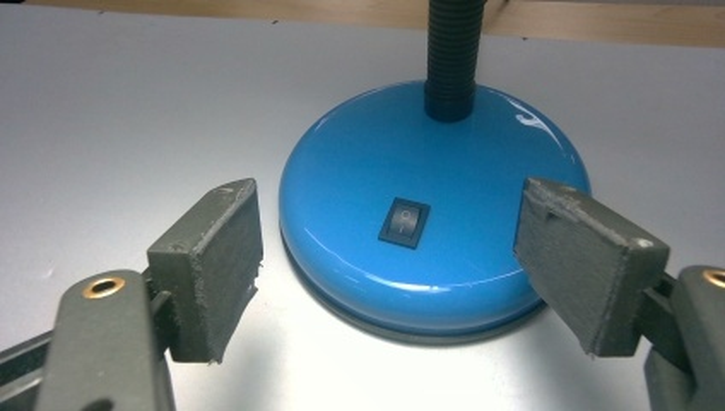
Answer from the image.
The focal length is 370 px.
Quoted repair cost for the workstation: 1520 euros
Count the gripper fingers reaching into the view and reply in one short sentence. There are two gripper fingers in view.
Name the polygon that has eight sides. An octagon
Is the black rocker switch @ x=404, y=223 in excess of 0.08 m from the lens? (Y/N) Y.
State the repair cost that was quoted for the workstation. 1520 euros
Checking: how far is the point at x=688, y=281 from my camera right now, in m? The point at x=688, y=281 sits about 0.064 m away.
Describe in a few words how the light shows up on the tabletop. Soft glare, brighter towards the front
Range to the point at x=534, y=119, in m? Maybe 0.178 m.
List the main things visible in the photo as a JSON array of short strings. ["blue lamp base", "black rocker switch", "black flexible neck", "gripper fingers", "grey table surface"]
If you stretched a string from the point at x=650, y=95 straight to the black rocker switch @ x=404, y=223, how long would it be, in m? They're about 0.181 m apart.
